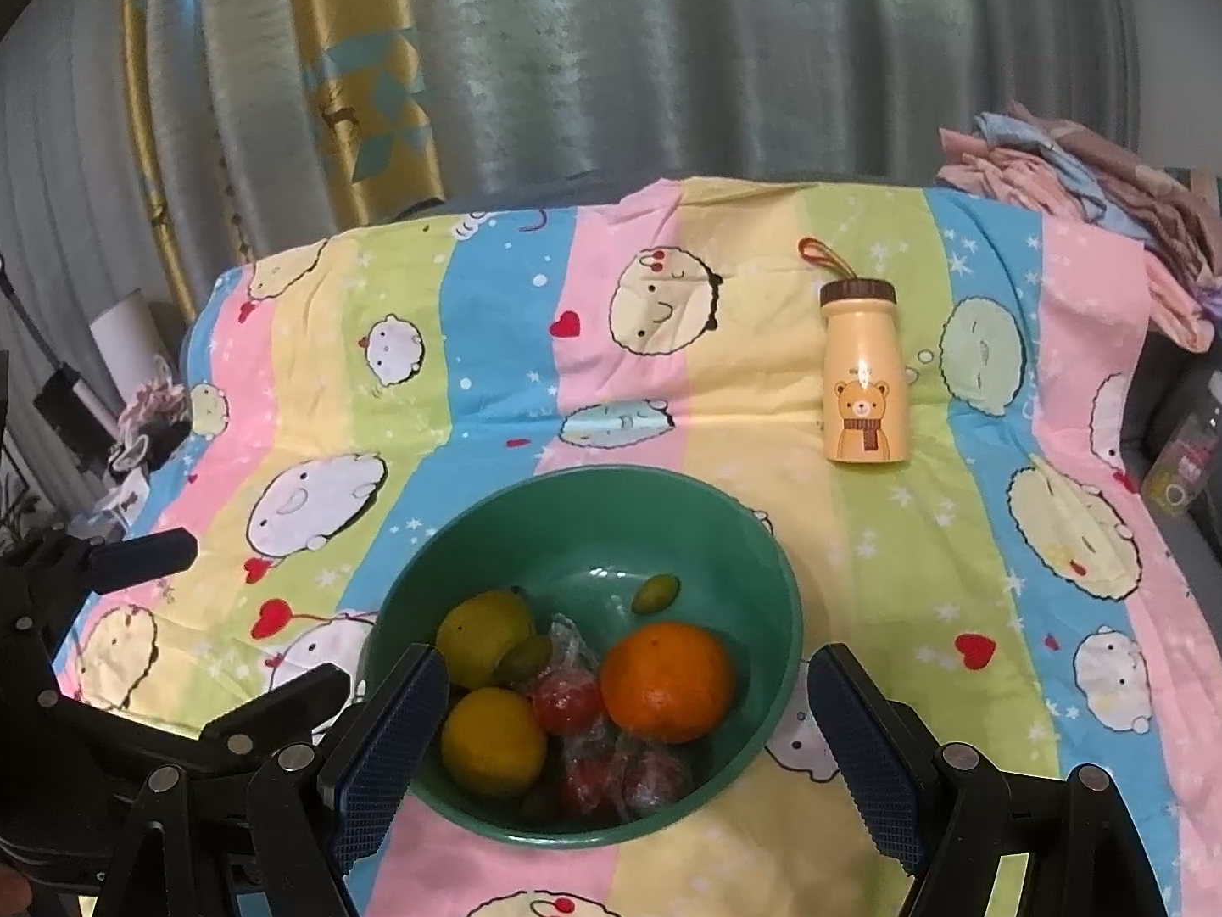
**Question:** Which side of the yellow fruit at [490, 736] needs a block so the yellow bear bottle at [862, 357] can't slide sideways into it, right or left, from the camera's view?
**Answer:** Right

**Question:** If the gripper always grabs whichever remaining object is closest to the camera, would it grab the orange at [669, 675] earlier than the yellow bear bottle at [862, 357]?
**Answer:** Yes

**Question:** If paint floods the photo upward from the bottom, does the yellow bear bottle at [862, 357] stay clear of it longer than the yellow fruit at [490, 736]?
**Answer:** Yes

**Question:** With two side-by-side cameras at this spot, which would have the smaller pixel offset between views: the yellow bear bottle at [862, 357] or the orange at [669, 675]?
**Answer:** The yellow bear bottle

